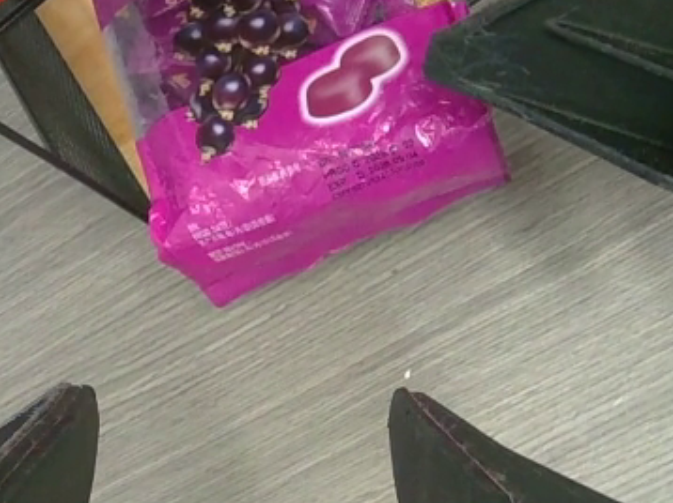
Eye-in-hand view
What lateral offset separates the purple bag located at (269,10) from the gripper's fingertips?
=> 0.9 centimetres to the right
